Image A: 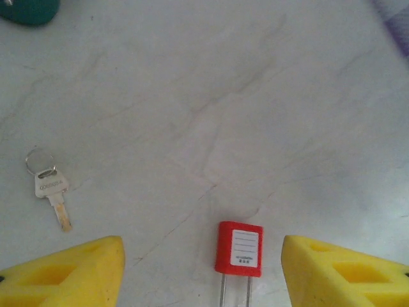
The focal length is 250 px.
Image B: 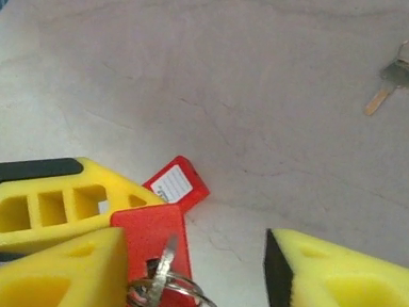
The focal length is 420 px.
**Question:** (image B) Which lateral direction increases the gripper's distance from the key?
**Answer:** left

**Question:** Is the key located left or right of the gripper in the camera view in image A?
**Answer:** left

